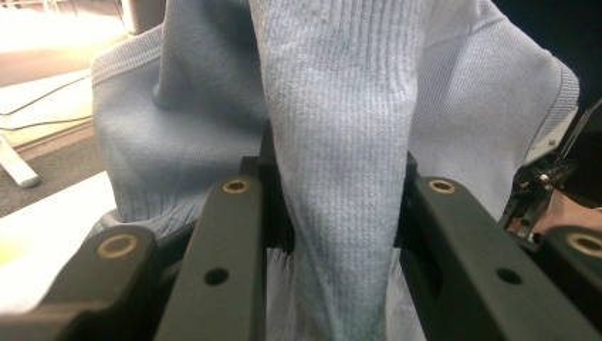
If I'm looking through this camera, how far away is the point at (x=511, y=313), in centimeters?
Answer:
It's 4.7 cm away.
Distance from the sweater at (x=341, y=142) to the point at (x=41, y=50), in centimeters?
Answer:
About 182.9 cm.
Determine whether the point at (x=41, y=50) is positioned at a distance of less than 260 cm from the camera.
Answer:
yes
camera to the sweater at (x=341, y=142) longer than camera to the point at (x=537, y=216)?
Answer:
no
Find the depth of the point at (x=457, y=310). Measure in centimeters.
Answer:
Estimated at 5.8 cm.
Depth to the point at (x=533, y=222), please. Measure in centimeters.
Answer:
It's 33.1 cm away.
